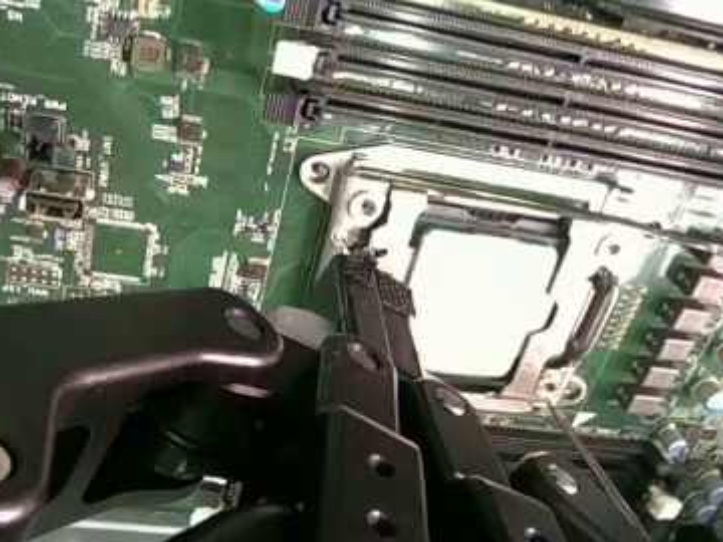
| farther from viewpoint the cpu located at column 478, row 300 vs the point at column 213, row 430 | cpu located at column 478, row 300 |
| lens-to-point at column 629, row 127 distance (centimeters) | 21 |
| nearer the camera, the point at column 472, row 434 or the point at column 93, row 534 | point at column 472, row 434 |
